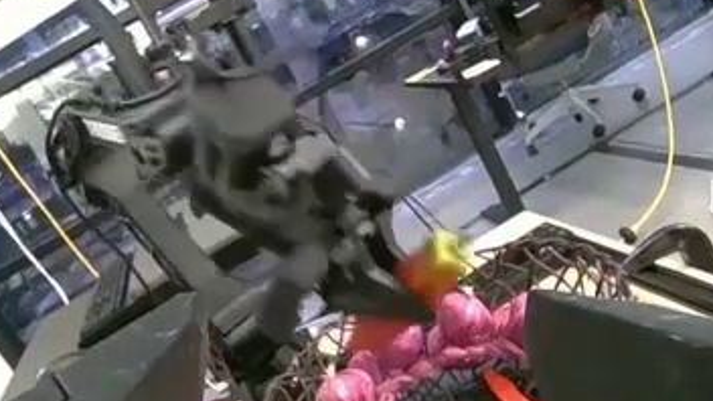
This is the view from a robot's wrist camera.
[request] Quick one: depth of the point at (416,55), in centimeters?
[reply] 378.4 centimeters.
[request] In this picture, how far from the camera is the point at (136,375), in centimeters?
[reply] 7.0 centimeters.
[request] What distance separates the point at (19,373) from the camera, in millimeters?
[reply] 1181 millimeters.
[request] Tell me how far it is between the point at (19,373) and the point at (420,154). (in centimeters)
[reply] 294.5 centimeters.
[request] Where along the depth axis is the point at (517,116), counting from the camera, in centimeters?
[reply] 371.5 centimeters.
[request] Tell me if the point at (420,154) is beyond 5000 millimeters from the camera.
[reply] No.
